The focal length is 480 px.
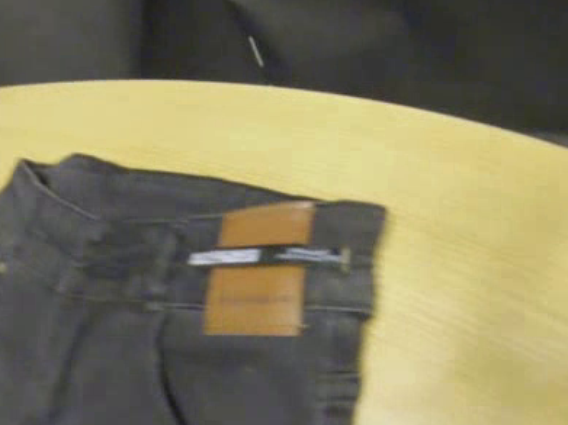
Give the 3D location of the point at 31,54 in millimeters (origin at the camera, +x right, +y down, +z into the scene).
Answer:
(-354, -292, 584)

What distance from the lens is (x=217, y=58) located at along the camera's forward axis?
2.709 feet

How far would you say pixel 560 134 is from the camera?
0.801 metres

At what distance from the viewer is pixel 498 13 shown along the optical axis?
0.659m

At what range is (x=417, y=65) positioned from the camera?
0.818m

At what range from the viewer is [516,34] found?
26.63 inches

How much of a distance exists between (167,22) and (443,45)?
459 mm

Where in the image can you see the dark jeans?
[109, 411]

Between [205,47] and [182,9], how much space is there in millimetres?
99

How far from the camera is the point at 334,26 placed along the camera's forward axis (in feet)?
2.627

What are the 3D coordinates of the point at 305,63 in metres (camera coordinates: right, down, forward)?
(0.043, -0.342, 0.889)

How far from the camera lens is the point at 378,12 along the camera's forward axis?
75.1 cm

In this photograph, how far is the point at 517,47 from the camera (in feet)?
2.286
